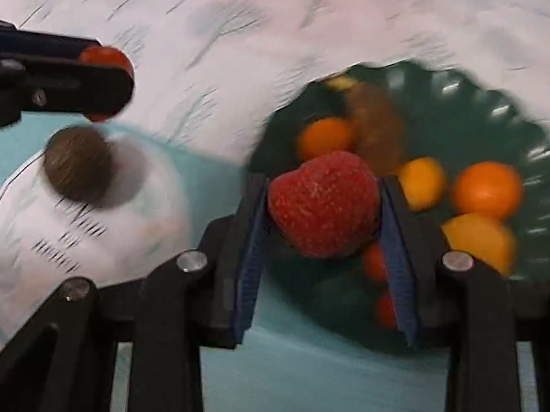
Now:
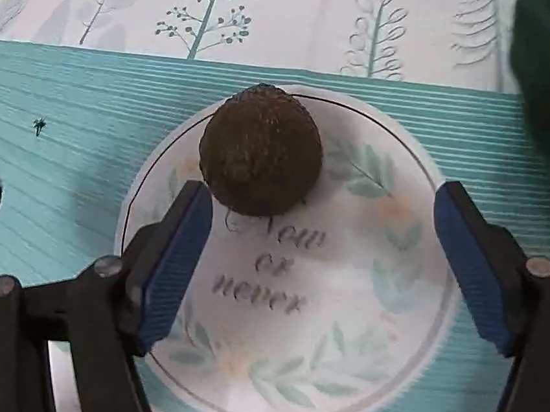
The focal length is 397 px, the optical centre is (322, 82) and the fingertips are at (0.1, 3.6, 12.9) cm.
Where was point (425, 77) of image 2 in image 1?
[207, 148]
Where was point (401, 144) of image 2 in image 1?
[174, 189]
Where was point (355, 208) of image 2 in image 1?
[129, 220]
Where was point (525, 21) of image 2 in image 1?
[278, 120]
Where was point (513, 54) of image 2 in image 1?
[258, 141]
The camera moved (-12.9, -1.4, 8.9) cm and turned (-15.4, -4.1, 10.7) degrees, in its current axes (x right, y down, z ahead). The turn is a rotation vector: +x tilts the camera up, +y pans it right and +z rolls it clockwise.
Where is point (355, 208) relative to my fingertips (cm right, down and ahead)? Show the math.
Match in image 1: (129, 220)
Lens distortion: too large to triangulate
Depth by eye ≈ 20.1 cm
Right of the camera ≈ 1.7 cm
Down from the camera ≈ 6.6 cm
Offset = (right, down, depth) - fingertips = (1.7, 6.6, 20.1) - (0.1, 3.6, 12.9) = (1.6, 3.0, 7.2) cm
Would the fingertips close on that exact spot? no
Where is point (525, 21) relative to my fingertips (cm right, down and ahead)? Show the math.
Match in image 1: (278, 120)
Lens distortion: too large to triangulate
Depth by eye ≈ 21.0 cm
Right of the camera ≈ 11.9 cm
Down from the camera ≈ -3.6 cm
Offset = (right, down, depth) - fingertips = (11.9, -3.6, 21.0) - (0.1, 3.6, 12.9) = (11.8, -7.2, 8.1) cm
Would the fingertips close on that exact spot? no
